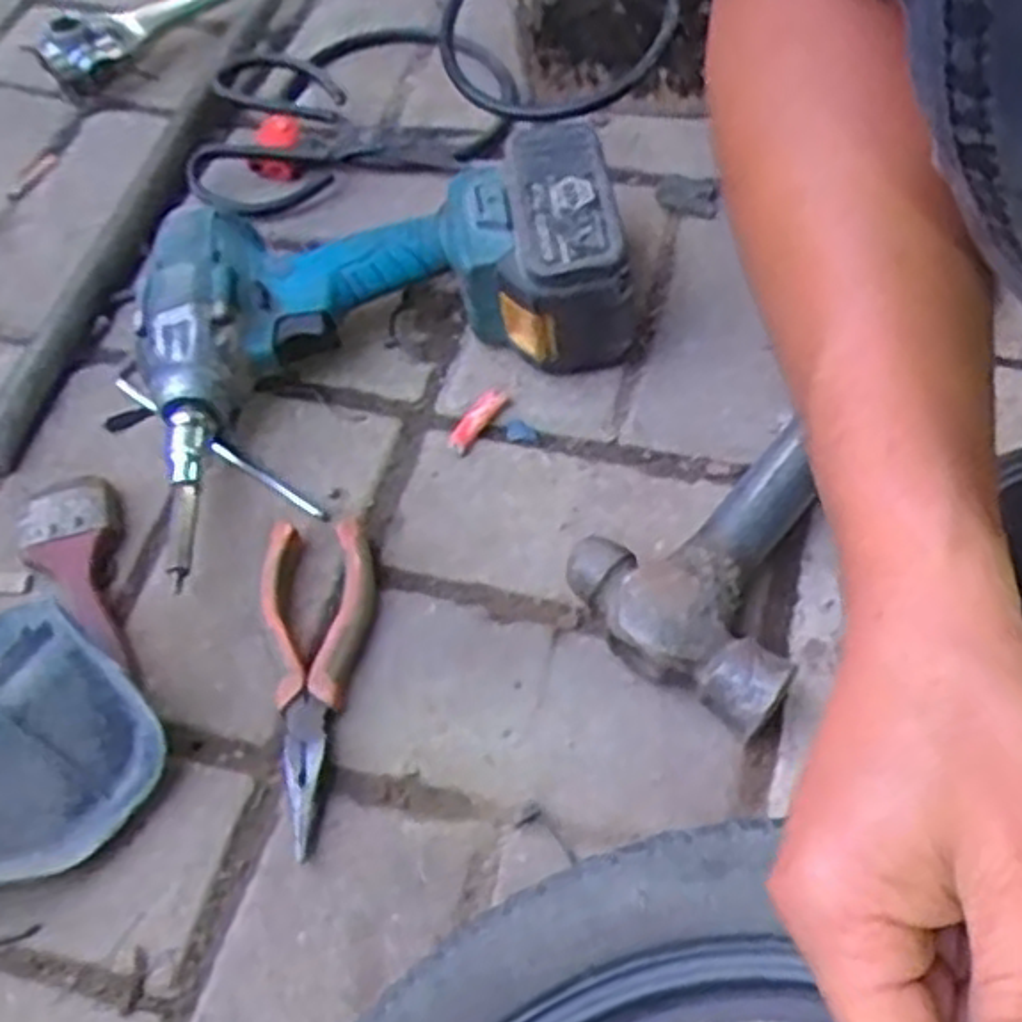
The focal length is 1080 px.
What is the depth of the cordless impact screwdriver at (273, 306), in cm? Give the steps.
Edge pixels: (145, 404), (634, 293)
Real size parallel to the image plane ≈ 25.2 cm
Apparent size = √((634 - 145)² + (404 - 293)²) = 501 px
Distance from the camera = focal length × real size / apparent size = 1080 × 25.2 / 501 = 54.3 cm
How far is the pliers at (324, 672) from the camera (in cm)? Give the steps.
Edge pixels: (300, 535), (300, 862)
Real size parallel to the image plane ≈ 14.5 cm
Apparent size = 862 - 535 = 327 px
Distance from the camera = focal length × real size / apparent size = 1080 × 14.5 / 327 = 47.9 cm
